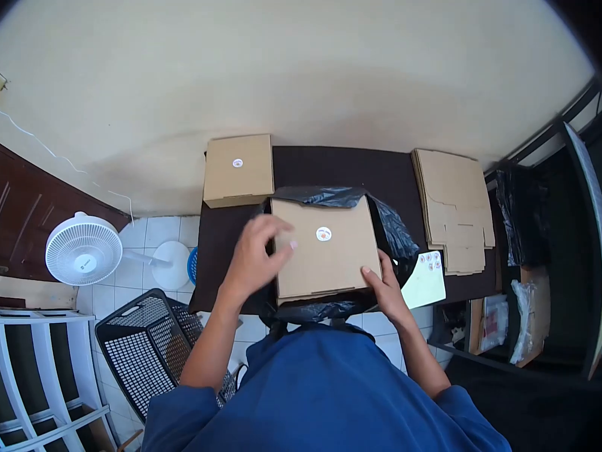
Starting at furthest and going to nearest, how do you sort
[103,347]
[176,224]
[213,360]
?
[176,224]
[103,347]
[213,360]

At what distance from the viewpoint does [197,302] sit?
0.610 meters

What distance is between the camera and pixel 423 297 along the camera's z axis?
25.47 inches

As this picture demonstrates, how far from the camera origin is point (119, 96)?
0.716 meters

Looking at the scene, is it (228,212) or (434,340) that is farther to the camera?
(434,340)

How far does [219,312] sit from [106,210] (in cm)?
131.0

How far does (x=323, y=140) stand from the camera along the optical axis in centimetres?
68.9

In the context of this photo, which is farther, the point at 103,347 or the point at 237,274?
the point at 103,347

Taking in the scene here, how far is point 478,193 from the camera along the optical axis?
0.695m

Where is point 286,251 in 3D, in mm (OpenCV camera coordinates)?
(-23, 41, 372)

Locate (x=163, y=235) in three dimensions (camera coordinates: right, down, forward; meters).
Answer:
(-0.909, 0.053, 1.341)

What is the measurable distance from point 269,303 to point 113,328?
697 millimetres

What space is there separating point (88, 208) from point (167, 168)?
25.12 inches

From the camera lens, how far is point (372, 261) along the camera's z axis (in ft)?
1.425

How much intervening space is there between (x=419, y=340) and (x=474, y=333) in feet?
2.964

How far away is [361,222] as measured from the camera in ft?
1.518

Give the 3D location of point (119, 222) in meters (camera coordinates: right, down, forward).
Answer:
(-1.234, -0.046, 1.232)

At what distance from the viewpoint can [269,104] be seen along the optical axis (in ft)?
2.246

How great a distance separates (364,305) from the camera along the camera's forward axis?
46.5cm

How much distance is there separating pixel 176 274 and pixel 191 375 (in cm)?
116.5

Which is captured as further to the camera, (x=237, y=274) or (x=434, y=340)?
(x=434, y=340)

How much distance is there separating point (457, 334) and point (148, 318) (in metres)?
1.721

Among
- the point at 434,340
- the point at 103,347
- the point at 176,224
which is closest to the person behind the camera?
the point at 103,347
